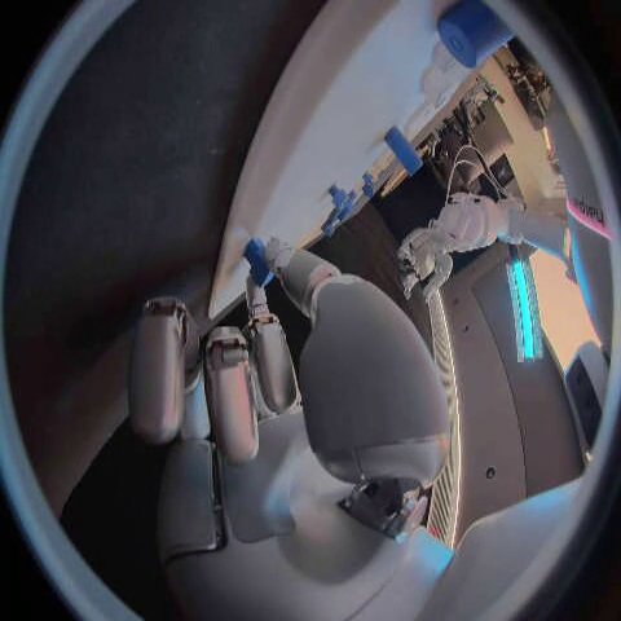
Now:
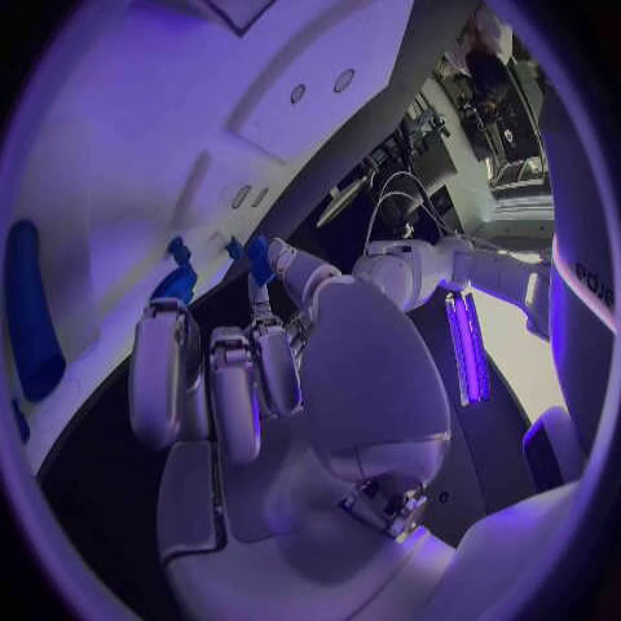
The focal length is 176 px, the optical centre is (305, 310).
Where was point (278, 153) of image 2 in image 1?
[408, 135]
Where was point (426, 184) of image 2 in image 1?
[485, 153]
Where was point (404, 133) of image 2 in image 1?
[462, 109]
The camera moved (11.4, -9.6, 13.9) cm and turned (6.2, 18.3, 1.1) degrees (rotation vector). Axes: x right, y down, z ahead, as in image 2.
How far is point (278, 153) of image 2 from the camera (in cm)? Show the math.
Same point in image 1: (408, 135)
Lens distortion: too large to triangulate
Estimated depth ≈ 13.3 cm
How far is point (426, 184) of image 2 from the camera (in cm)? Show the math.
Same point in image 1: (485, 153)
Lens distortion: too large to triangulate
Estimated depth ≈ 96.8 cm
